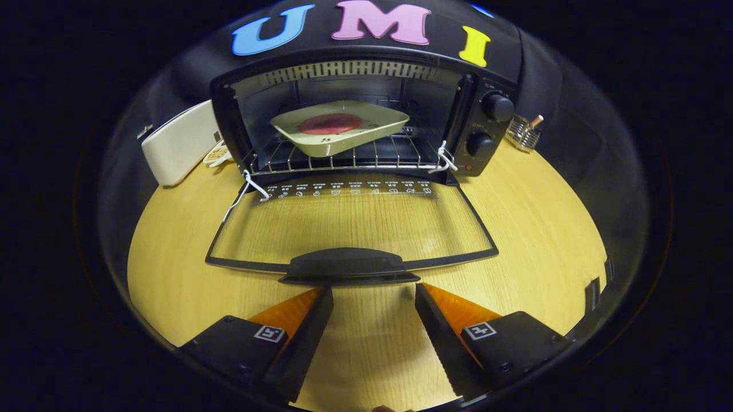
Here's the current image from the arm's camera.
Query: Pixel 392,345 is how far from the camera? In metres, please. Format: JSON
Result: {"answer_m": 0.125}
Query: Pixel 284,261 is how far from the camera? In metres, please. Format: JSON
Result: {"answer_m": 0.174}
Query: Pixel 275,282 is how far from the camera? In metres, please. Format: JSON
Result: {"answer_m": 0.160}
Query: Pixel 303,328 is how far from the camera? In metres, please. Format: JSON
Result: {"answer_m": 0.079}
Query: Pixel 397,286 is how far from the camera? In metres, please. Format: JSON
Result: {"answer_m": 0.165}
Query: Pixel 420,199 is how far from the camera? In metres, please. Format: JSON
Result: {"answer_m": 0.240}
